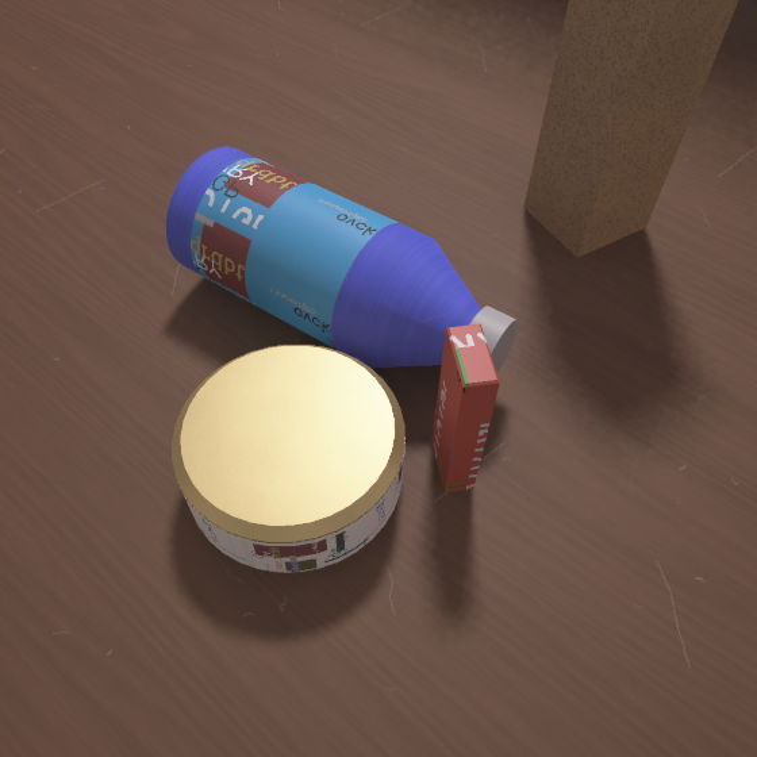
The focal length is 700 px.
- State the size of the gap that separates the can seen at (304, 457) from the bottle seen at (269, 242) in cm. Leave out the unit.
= 0.5
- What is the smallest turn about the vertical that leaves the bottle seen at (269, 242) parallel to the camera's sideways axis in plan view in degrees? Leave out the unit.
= 34
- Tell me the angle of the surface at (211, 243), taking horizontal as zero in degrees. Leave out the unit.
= 65
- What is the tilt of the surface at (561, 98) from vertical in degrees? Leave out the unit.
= 0
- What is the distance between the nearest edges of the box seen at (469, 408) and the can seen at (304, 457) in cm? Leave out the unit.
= 1.4
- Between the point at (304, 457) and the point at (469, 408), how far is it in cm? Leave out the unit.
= 6.1
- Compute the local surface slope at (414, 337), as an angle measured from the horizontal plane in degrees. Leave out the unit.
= 70
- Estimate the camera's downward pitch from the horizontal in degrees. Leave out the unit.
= 53
